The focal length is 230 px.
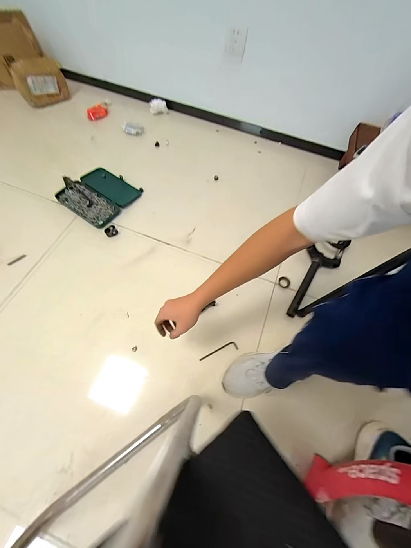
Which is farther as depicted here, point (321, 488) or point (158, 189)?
point (158, 189)

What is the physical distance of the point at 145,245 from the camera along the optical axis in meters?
0.852

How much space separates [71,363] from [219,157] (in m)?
1.010

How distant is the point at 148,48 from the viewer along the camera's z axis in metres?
1.052

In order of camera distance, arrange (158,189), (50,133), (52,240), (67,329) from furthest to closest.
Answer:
(50,133), (158,189), (52,240), (67,329)

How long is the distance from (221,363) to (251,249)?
441 mm

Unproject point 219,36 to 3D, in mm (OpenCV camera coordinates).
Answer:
(51, -890, 856)

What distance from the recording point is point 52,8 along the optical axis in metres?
1.008

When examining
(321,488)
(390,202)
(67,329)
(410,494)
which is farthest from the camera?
(67,329)

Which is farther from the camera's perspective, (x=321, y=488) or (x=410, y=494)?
(x=321, y=488)

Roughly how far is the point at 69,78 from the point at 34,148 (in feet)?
1.500

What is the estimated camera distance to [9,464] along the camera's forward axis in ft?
1.833

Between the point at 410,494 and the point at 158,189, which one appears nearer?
the point at 410,494

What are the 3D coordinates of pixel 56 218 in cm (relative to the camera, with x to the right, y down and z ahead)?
(-56.2, -20.9, 86.1)

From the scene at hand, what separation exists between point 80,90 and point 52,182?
0.647m

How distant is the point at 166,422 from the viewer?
58.1 centimetres

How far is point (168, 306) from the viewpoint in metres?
0.496

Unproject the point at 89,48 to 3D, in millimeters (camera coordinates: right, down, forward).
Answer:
(-594, -1160, 1174)

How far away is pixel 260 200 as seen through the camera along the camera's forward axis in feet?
3.702

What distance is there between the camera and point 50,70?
1045 mm

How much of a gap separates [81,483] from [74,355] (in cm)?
31.5

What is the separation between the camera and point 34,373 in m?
0.668

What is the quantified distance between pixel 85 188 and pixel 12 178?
12.91 inches
